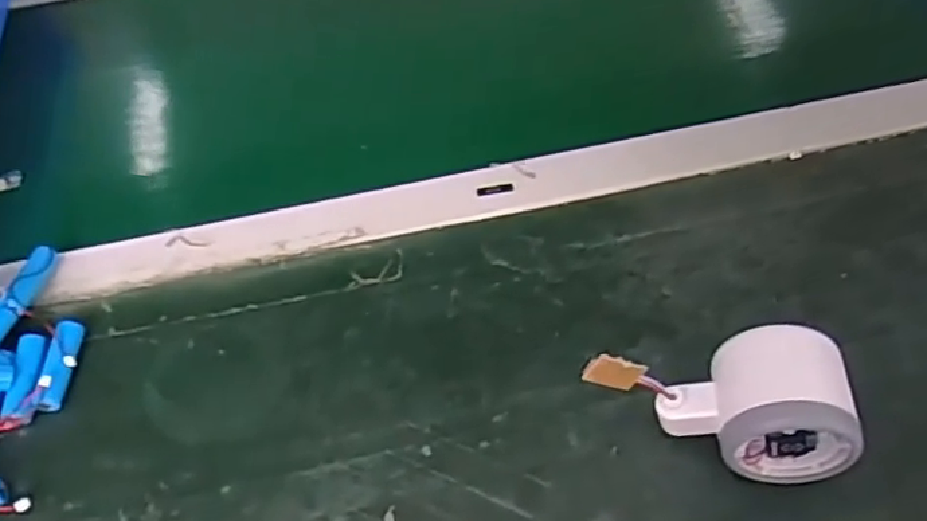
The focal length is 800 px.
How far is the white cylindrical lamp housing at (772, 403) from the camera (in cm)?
37.9
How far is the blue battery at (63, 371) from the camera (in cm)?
43.6
